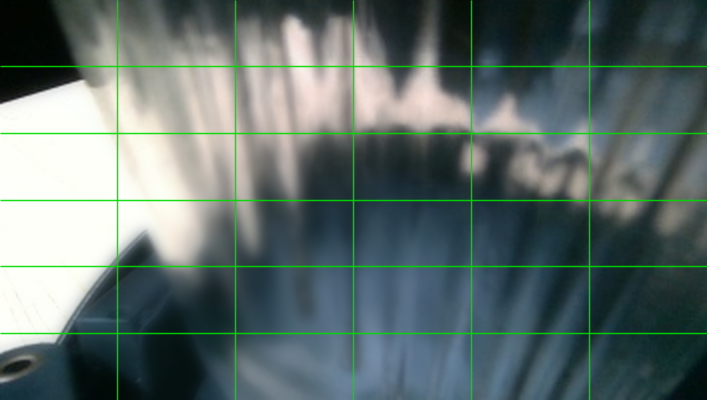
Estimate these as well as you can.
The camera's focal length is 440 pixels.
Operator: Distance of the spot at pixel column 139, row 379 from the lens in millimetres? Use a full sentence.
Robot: From the viewpoint of this photo, the spot at pixel column 139, row 379 is 63 mm away.
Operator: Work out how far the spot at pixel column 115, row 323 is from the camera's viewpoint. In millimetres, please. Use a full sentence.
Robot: The image puts the spot at pixel column 115, row 323 at a depth of 61 mm.
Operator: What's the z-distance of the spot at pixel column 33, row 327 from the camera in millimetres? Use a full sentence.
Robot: The range from the camera to the spot at pixel column 33, row 327 is 194 mm.
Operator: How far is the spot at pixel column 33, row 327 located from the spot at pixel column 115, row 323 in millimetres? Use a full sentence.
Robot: A string stretched from the spot at pixel column 33, row 327 to the spot at pixel column 115, row 323 would measure 176 mm.
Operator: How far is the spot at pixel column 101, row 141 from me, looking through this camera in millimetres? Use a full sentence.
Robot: The camera's distance to the spot at pixel column 101, row 141 comes out to 306 mm.
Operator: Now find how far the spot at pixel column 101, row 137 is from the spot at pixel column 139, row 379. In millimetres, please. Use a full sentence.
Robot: The vector from the spot at pixel column 139, row 379 to the spot at pixel column 101, row 137 has a length of 295 mm.
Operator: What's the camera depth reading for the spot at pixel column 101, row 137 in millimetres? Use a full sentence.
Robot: Measured from the camera, the spot at pixel column 101, row 137 is 310 mm away.
